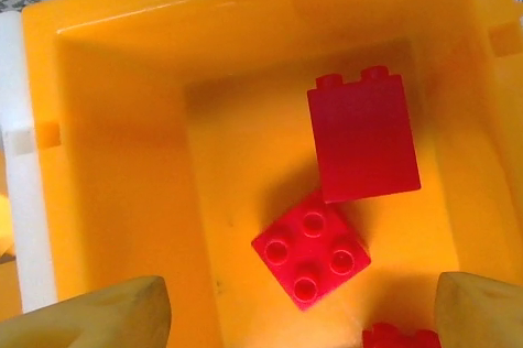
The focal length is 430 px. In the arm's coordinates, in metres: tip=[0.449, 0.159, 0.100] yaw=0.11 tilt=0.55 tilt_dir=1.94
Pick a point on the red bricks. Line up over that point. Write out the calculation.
Red bricks: at (312, 254)
Where the gripper would land: (326, 247)
Offset right in the image ≈ -0.004 m
Offset up in the image ≈ -0.004 m
Image right, in the arm's axes = (cos(yaw), sin(yaw)) = (cos(0.11), sin(0.11)) = (0.994, 0.110)
Image up, in the arm's axes = (-sin(yaw), cos(yaw)) = (-0.110, 0.994)
Move = offset right × image right + offset up × image up = -0.004 × (0.994, 0.110) + (-0.004) × (-0.110, 0.994) = (-0.004, -0.004) m
Target = tip + move = (0.449, 0.159) + (-0.004, -0.004) = (0.445, 0.155) m
Distance to move = √((-0.004)² + (-0.004)²) = 0.006 m
Already lined up (within 0.02 m)? 0.006 < 0.02, so yes
